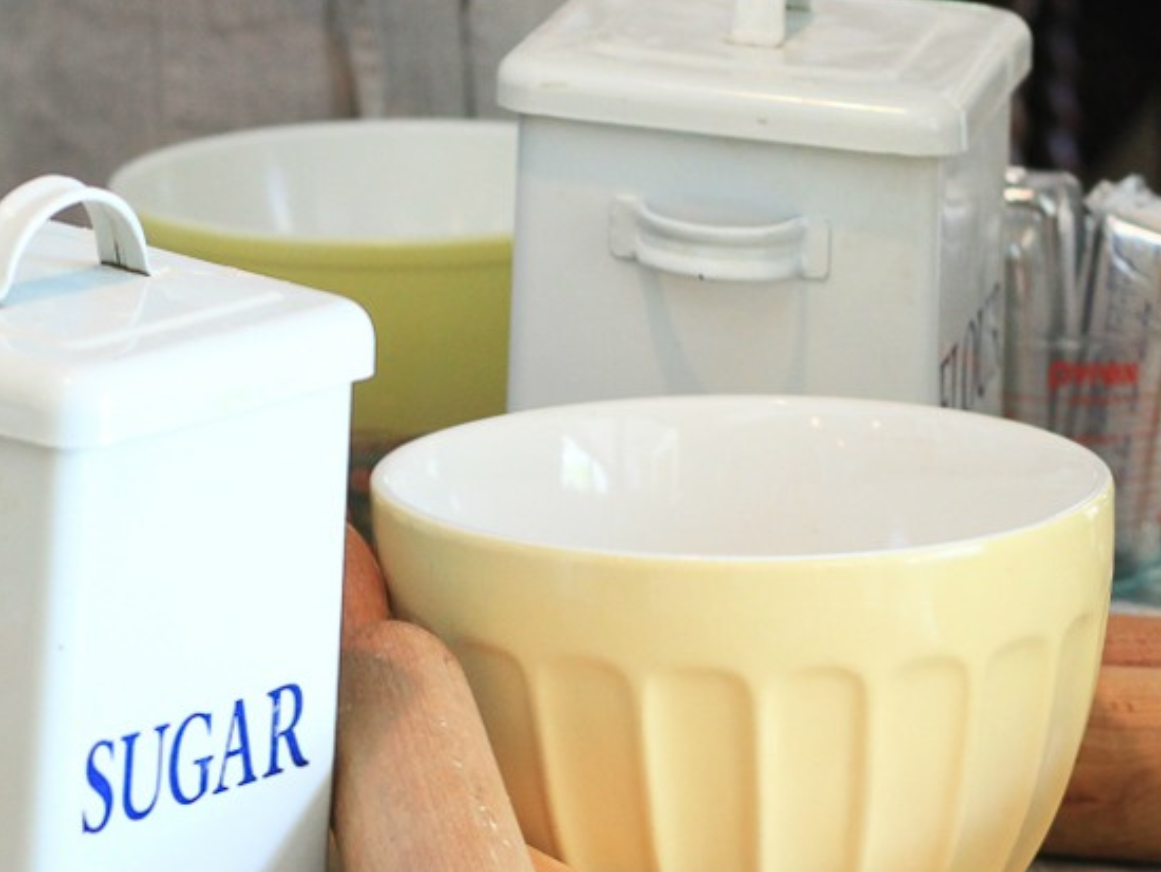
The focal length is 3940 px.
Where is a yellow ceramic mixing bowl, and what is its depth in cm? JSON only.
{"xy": [771, 655], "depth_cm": 125.5}
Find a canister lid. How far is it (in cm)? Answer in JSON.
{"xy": [782, 77], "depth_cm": 146.9}
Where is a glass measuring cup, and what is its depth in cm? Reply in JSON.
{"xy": [1155, 412], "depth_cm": 168.9}
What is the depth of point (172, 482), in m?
1.160
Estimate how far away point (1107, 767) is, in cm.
141.7
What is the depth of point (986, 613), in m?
1.270
